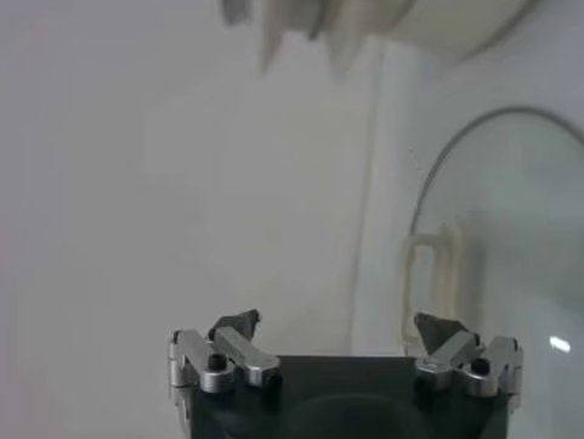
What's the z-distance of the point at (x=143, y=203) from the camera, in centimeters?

64.4 cm.

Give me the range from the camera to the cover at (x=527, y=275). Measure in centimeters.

26.5 cm.

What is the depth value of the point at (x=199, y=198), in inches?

25.4 in.

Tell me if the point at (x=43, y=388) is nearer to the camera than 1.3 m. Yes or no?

Yes.

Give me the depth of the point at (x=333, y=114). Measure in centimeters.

63.5 cm.

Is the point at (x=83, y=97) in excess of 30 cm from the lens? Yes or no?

Yes.

